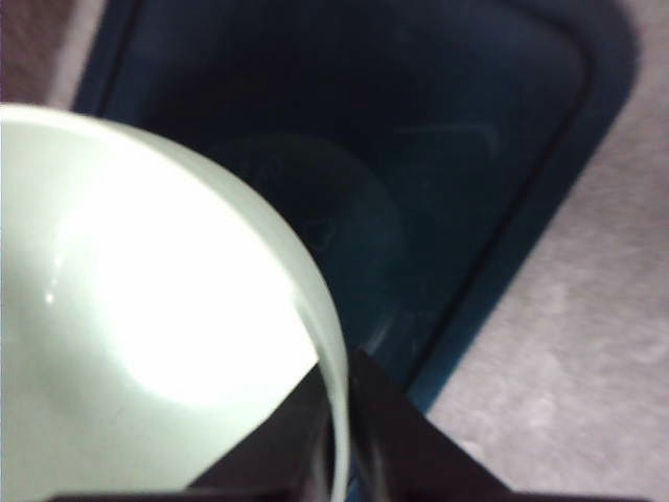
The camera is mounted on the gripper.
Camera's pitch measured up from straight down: 17 deg
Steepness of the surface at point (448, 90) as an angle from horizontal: 2 deg
